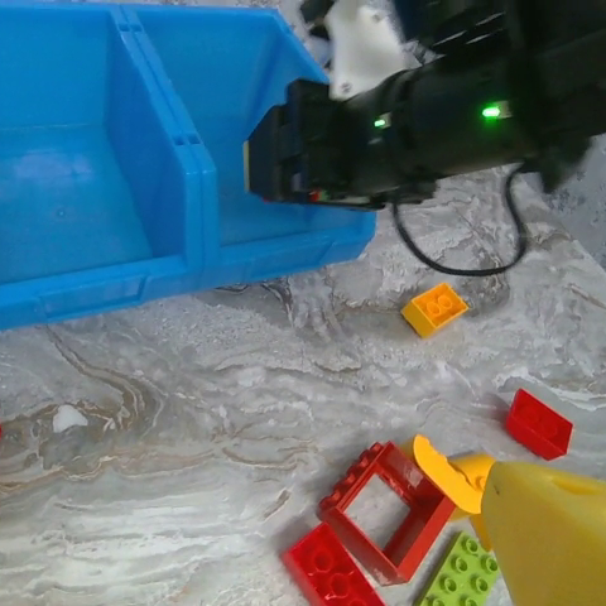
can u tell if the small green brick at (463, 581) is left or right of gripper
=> For the small green brick at (463, 581), it's right.
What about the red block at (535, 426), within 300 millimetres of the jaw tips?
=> no
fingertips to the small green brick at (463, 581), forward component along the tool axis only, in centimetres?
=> Approx. 13.9 centimetres.
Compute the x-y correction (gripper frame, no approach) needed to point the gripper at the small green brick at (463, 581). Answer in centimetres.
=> Shift 14.7 centimetres to the right and 22.4 centimetres down.
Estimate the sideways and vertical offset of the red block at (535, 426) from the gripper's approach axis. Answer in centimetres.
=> The sideways and vertical offset from the gripper's axis to the red block at (535, 426) is 23.2 centimetres to the right and 17.7 centimetres down.
